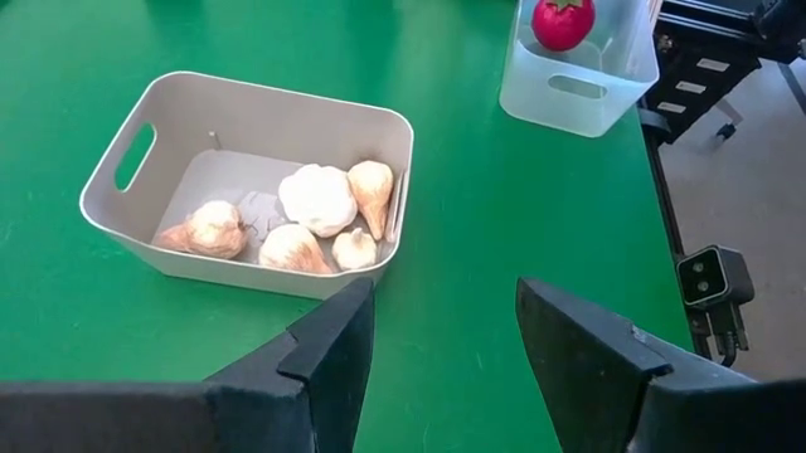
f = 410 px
Is 0.6 meters more than the distance from the fingertips to the garlic basket at <252, 189>?
=> Yep
